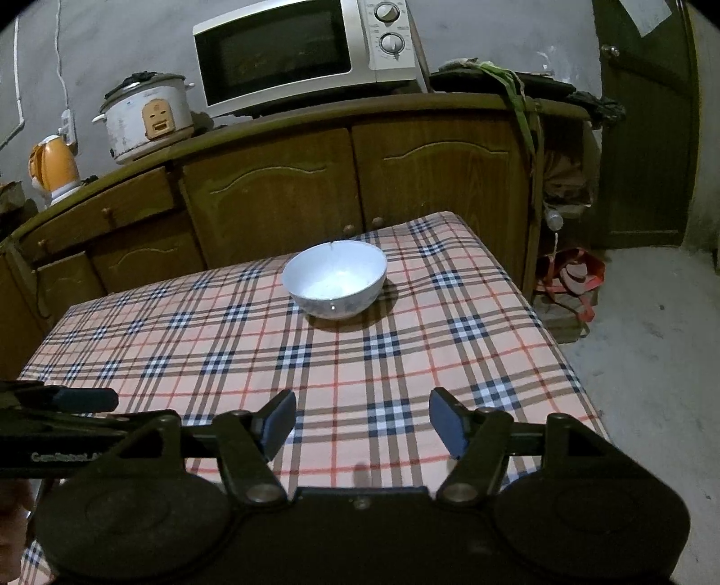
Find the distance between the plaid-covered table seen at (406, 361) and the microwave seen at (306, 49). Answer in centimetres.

Roughly 63.7 cm

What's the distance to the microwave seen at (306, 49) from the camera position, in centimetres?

Roughly 52.5 cm

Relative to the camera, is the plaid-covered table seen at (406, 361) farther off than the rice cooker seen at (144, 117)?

No

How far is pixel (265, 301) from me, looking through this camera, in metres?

Roughly 0.477 m

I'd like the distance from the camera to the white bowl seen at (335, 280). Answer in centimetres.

Roughly 45.3 cm

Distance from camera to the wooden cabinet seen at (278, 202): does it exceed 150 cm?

No

